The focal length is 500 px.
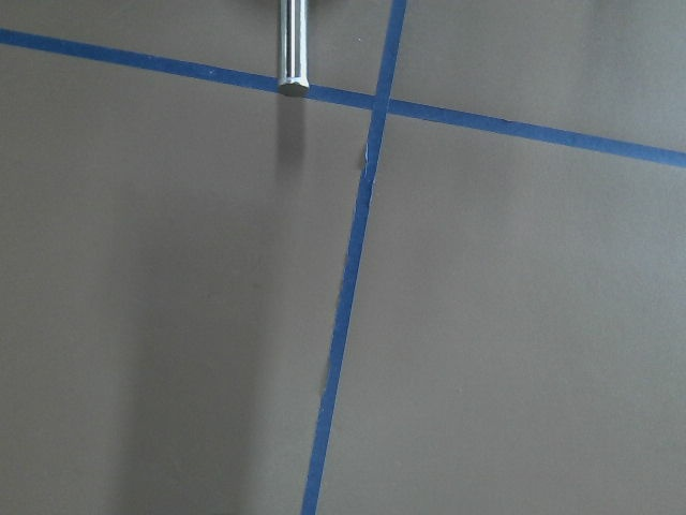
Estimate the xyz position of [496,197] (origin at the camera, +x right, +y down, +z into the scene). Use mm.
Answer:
(106, -40, 345)

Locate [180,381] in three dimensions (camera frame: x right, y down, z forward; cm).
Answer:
(-11.2, 8.6, 34.0)

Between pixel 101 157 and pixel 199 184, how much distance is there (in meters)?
0.069

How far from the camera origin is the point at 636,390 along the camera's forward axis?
348 millimetres

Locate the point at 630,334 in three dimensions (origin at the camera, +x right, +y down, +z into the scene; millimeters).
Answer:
(201, 55, 348)

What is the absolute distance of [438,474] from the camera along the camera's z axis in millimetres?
345

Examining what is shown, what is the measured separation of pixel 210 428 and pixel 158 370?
0.176 feet

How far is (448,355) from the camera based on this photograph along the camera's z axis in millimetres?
345

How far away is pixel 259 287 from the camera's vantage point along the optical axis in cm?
34.1

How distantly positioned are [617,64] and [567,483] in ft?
0.970

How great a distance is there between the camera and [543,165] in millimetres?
346

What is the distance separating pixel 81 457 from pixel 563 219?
14.59 inches

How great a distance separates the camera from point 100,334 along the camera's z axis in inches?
13.33

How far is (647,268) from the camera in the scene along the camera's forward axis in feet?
1.141

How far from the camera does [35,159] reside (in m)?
0.337

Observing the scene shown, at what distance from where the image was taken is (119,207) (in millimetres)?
338

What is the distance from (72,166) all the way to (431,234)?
9.85 inches

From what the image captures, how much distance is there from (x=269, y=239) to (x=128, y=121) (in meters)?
0.125
